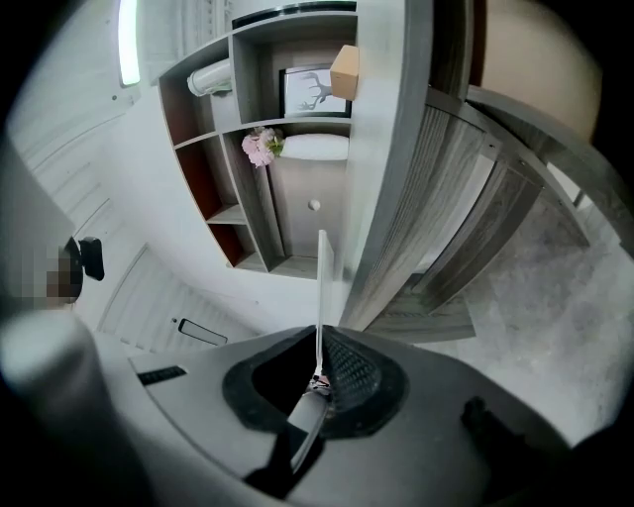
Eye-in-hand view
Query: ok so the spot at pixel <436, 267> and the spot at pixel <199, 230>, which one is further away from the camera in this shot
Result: The spot at pixel <199, 230>.
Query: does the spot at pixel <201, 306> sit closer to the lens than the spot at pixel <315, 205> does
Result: No.
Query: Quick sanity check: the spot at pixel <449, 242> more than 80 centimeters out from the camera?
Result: No.
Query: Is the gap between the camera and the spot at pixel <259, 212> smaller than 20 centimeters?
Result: No.
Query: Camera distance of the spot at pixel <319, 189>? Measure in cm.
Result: 52.8 centimeters.
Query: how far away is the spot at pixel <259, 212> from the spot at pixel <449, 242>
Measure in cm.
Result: 72.3 centimeters.
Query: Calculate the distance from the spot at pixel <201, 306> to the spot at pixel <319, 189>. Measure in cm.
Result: 286.5 centimeters.
